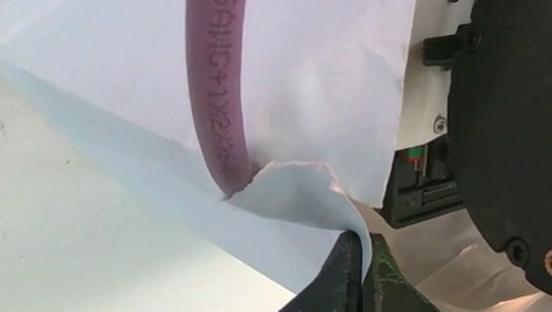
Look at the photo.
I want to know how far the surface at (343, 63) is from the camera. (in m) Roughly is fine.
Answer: 0.12
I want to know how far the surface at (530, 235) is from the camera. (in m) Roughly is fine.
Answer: 0.12
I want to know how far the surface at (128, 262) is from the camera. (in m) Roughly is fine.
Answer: 0.34
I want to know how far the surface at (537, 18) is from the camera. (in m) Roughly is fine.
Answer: 0.12
